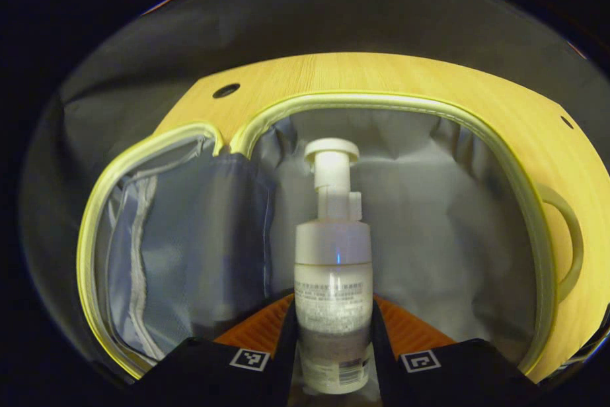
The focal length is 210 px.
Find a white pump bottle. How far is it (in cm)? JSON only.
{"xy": [334, 290], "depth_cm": 9.8}
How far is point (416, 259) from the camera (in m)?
0.154
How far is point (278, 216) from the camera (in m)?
0.168
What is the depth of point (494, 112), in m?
0.246
